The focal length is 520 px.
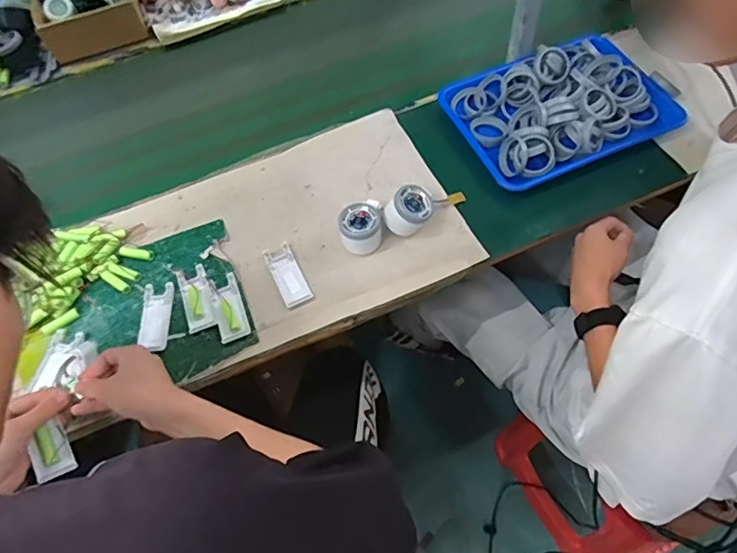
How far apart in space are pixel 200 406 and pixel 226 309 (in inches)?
7.50

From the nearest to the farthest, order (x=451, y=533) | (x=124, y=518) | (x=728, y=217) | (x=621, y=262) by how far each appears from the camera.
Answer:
(x=124, y=518), (x=728, y=217), (x=621, y=262), (x=451, y=533)

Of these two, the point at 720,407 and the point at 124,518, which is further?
the point at 720,407

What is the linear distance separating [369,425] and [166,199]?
0.497 meters

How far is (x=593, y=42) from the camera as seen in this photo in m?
0.926

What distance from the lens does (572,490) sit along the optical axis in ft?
3.716

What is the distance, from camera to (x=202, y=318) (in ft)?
2.368

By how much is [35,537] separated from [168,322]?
0.495 meters

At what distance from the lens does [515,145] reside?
2.705 feet

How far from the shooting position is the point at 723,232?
1.215 ft

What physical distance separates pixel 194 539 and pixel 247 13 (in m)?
1.152

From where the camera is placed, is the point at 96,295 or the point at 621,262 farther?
the point at 96,295

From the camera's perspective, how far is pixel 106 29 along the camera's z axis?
109.3 cm

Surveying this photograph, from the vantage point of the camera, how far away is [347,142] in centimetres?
88.8

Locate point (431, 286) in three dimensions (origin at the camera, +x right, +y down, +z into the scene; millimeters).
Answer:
(90, 14, 736)

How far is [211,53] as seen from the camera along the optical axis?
1088 millimetres

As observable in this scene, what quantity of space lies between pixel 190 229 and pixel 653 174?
2.438 ft

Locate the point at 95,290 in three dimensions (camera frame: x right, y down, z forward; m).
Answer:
(-0.404, 0.020, 0.770)

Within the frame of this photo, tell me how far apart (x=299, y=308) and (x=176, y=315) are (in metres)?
0.175

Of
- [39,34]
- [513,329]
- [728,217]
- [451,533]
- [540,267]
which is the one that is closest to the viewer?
[728,217]

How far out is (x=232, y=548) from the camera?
0.281 metres

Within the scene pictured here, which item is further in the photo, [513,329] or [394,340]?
[394,340]

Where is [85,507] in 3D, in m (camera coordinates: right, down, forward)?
(-0.144, 0.118, 0.264)
